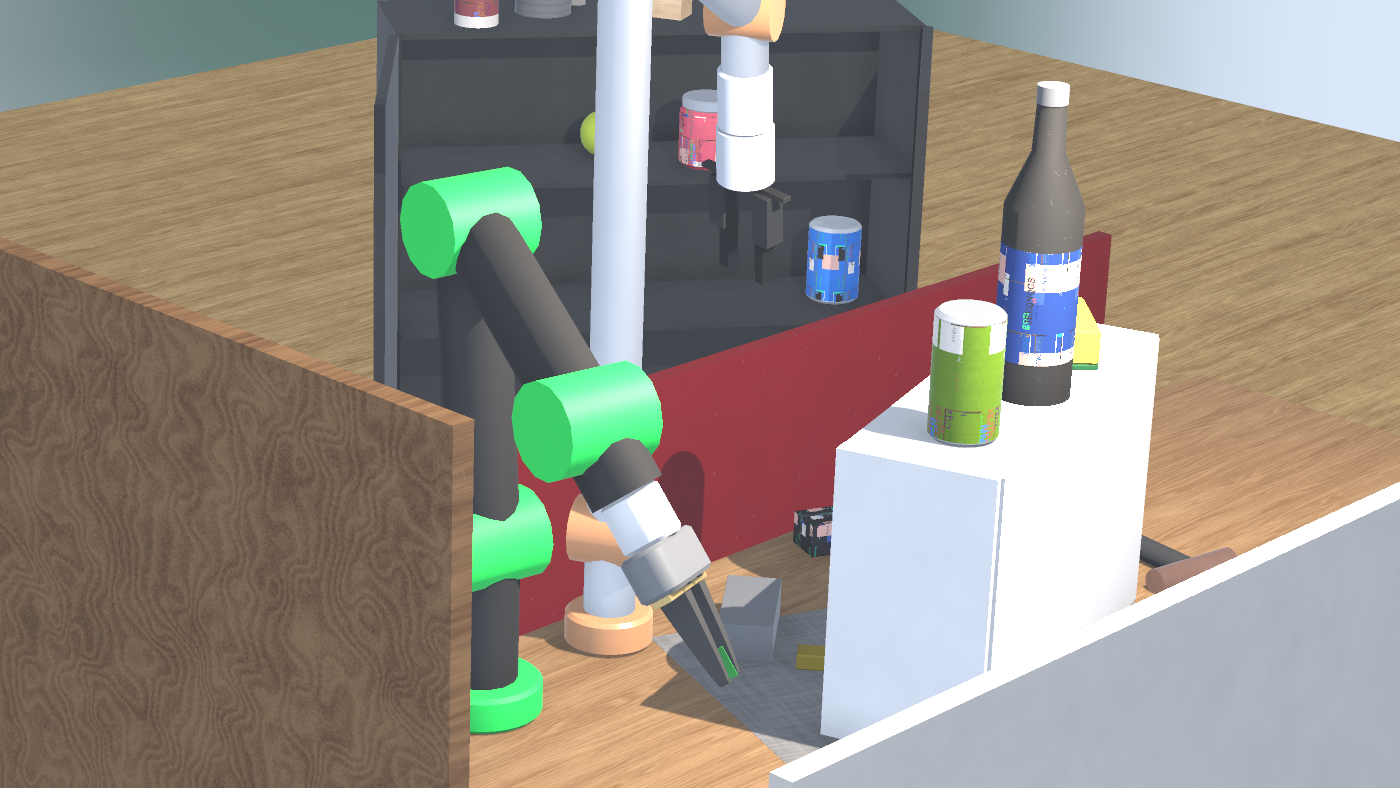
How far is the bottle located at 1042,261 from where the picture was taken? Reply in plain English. 297cm.
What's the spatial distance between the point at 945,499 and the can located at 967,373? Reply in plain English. It's about 12cm.
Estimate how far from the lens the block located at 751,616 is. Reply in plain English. It's 315cm away.
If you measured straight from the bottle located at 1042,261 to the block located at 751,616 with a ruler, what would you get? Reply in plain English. Estimated: 47cm.
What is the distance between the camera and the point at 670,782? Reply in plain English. 289cm, roughly.
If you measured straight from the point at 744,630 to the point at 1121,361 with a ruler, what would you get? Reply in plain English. roughly 45cm
